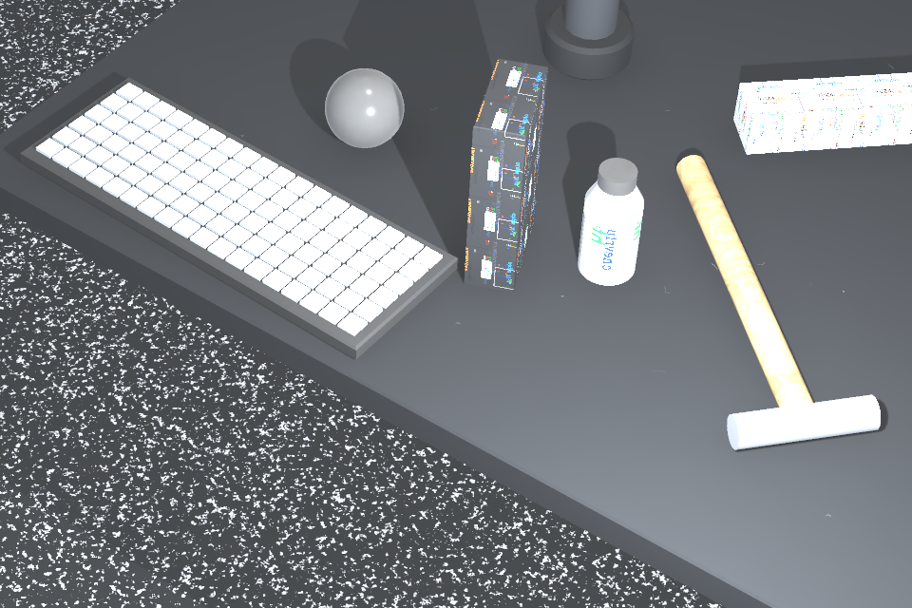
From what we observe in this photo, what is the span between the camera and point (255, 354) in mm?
2603

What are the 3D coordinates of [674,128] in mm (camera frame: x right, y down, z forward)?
(189, -152, 1762)

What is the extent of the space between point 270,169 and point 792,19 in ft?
1.730

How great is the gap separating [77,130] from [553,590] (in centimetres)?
91.5

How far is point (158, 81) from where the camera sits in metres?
1.781

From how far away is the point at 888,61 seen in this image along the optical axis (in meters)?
1.840

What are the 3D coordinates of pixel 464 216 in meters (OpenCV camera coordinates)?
(0.007, -0.072, 1.673)

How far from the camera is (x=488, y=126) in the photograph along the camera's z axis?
150.1 centimetres

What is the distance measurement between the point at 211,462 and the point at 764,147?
0.981 m

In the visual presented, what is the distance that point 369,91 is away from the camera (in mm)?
1682

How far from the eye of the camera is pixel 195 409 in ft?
8.310

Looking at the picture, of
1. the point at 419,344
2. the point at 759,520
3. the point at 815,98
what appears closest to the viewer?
the point at 759,520

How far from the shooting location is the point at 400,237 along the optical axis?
162.7 centimetres

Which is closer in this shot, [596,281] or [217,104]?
[596,281]

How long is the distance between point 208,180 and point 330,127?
0.381ft

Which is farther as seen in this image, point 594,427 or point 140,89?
point 140,89

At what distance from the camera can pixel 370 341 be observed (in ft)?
5.111
